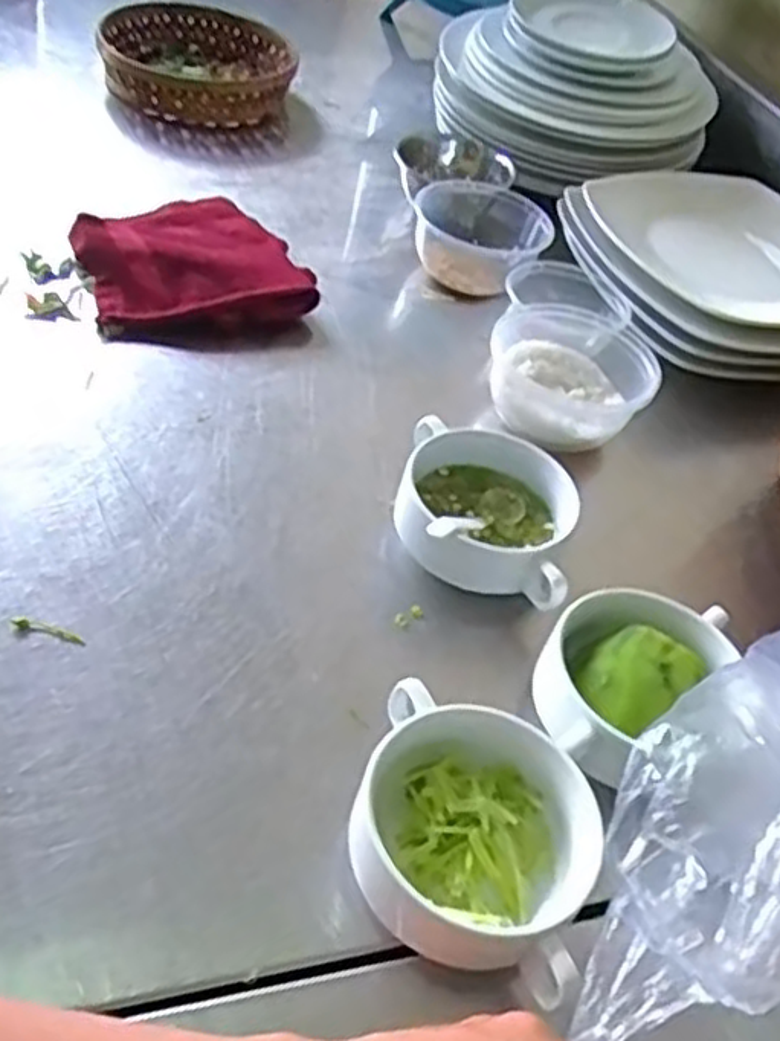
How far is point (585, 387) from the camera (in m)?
0.65
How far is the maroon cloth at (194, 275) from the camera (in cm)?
74.6
